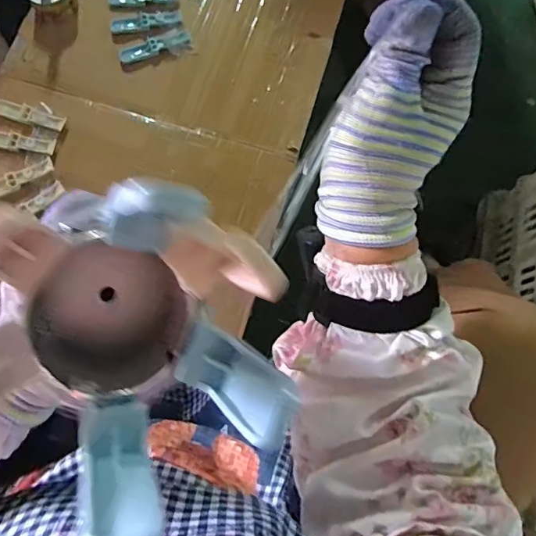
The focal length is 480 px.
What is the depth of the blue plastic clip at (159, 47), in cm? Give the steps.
Endpoints: (118, 56), (191, 38)
True size ≈ 10.3 cm
Size in the image = √((191 − 118)² + (56 − 38)²) = 75 px
Depth = focal length × true size / size in the image = 480 × 10.3 / 75 = 65.9 cm
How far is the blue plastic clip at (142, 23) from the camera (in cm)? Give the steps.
Endpoints: (110, 27), (182, 19)
True size ≈ 10.0 cm
Size in the image = √((182 − 110)² + (27 − 19)²) = 72 px
Depth = focal length × true size / size in the image = 480 × 10.0 / 72 = 66.7 cm
